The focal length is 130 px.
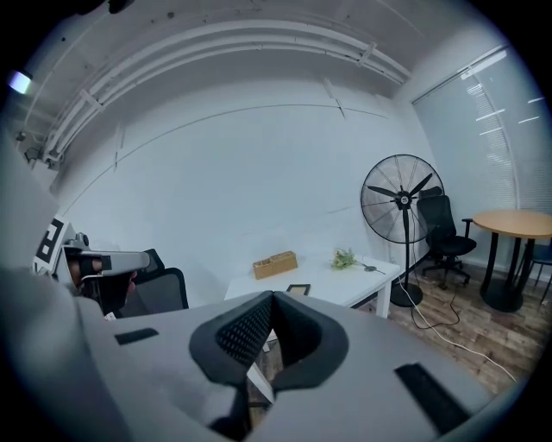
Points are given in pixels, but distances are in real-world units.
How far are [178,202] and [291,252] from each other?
3.009ft

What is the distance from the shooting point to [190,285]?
0.871 meters

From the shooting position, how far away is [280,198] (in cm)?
95.4

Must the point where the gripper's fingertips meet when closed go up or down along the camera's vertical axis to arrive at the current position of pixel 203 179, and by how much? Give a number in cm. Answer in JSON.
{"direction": "up", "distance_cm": 38.8}

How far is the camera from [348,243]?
41.00 inches

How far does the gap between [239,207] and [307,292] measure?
697mm

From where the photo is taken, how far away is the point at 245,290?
69.1cm

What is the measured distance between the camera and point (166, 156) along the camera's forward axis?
0.817 meters

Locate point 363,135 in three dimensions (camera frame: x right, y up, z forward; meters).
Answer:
(0.908, 0.925, 1.053)

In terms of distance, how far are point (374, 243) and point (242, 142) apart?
1.487 meters

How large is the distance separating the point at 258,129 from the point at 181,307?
4.497 ft

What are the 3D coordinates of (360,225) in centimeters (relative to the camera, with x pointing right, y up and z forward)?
(75.3, -1.7, 105.6)

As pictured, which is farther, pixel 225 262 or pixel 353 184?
pixel 353 184

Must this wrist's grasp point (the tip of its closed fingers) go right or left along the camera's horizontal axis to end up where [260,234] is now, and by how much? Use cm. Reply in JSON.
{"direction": "left", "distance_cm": 11.1}

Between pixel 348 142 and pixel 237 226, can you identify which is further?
pixel 348 142

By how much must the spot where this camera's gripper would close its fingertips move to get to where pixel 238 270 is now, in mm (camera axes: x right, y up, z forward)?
(-275, -295, 814)

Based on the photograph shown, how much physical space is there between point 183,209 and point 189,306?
0.798 metres

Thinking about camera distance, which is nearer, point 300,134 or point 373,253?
point 300,134

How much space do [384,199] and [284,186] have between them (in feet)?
2.880

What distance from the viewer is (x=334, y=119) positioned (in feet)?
3.299

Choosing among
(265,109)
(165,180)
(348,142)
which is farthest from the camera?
(348,142)

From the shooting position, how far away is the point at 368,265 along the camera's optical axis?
593 millimetres

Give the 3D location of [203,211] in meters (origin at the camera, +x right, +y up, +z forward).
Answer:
(-0.528, 0.094, 0.878)

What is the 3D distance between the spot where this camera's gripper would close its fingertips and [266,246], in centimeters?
85.0

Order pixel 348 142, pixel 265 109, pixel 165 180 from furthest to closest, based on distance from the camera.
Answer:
pixel 348 142 → pixel 265 109 → pixel 165 180

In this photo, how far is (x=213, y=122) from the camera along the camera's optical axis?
86.4cm

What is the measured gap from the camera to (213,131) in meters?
0.868
